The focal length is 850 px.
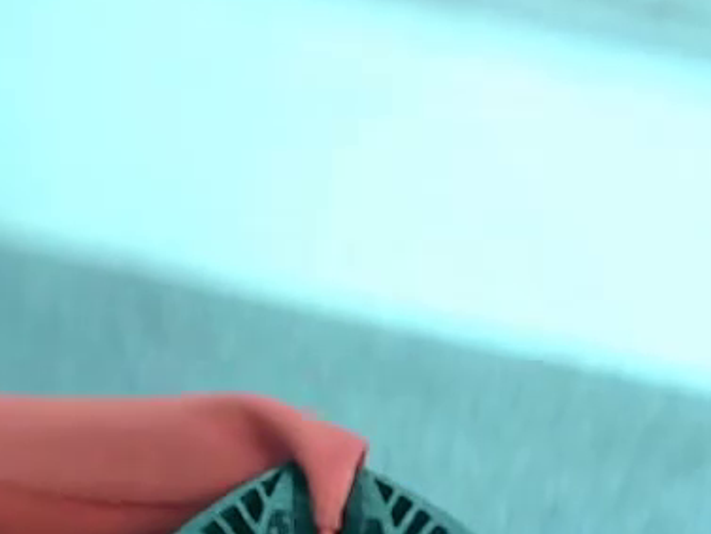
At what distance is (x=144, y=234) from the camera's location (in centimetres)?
66.3

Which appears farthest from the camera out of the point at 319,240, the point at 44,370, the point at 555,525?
the point at 319,240

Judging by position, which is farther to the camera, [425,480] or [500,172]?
[500,172]

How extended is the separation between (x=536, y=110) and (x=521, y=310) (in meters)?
0.15

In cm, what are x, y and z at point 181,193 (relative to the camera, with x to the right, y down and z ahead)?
(-12.6, -5.3, 64.0)

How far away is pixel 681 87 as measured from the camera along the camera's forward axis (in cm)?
52.5

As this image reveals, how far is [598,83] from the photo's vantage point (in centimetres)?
53.5

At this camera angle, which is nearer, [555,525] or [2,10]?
[555,525]

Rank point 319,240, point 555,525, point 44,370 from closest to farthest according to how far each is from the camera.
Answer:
point 555,525 → point 44,370 → point 319,240

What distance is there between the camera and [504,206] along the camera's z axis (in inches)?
23.15

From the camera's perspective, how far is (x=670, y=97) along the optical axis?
1.738 ft

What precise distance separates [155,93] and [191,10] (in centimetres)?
6.5

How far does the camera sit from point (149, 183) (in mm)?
641

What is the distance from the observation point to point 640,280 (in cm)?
59.1

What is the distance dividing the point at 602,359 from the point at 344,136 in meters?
0.24

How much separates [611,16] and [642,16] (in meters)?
0.02

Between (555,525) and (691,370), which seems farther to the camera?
(691,370)

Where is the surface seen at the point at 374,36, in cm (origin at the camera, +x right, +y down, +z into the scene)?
(1.2, -14.5, 55.4)

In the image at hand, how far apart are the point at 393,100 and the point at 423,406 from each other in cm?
20.1

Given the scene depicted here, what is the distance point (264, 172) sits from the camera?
0.62 metres

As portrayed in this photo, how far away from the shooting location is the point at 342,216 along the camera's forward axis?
620mm

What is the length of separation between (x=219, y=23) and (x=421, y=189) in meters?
0.17

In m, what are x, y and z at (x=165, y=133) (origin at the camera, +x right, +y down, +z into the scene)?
(-0.133, -0.093, 0.619)
